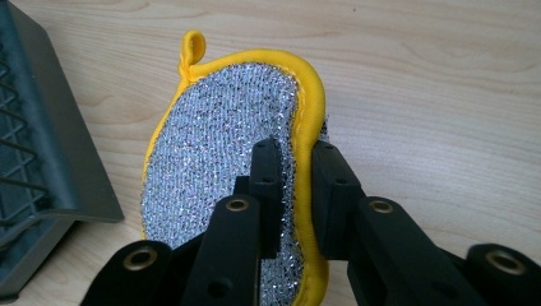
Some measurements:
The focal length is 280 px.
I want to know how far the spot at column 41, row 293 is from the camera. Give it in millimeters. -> 186 mm.
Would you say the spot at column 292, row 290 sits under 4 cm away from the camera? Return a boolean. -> False
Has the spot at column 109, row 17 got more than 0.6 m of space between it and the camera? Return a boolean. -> False
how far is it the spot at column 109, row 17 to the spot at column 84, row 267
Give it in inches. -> 8.6 in.
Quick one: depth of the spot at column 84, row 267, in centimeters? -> 18.5 cm.
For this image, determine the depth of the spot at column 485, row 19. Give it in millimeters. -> 183 mm.
